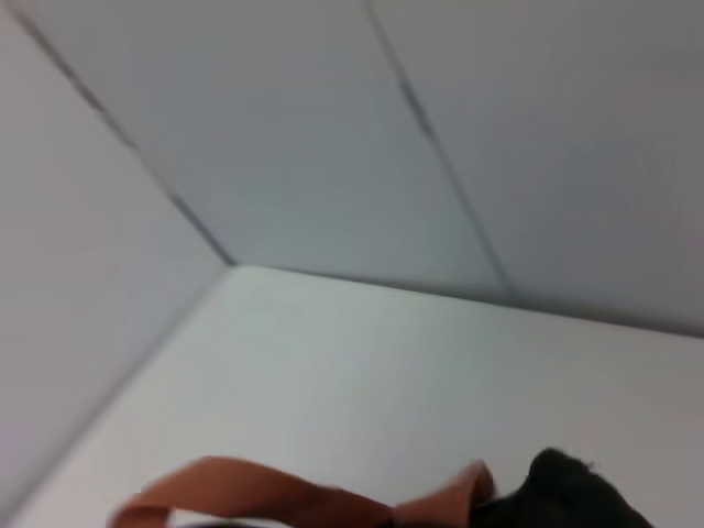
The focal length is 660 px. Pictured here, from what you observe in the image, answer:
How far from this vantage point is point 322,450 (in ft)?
1.797

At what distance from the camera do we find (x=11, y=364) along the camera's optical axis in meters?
0.682

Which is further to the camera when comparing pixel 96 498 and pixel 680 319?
pixel 96 498

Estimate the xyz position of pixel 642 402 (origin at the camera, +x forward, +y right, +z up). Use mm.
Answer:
(440, 186, -89)

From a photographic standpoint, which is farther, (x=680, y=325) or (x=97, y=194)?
(x=97, y=194)

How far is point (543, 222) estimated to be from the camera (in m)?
0.468

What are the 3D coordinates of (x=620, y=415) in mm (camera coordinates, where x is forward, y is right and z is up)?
(441, 172, -98)

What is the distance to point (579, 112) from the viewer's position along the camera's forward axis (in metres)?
0.377

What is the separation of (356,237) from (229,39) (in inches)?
8.42

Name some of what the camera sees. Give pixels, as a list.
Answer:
- orange strap (275, 496)

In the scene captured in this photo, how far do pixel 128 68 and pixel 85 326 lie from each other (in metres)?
0.286

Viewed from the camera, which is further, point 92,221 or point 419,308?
point 92,221

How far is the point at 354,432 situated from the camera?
54.5cm

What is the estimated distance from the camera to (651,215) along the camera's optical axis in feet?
1.336

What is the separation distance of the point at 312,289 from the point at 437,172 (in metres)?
0.274

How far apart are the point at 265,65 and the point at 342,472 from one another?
31.7cm

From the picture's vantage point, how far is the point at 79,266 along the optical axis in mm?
723

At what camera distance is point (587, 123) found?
14.93 inches
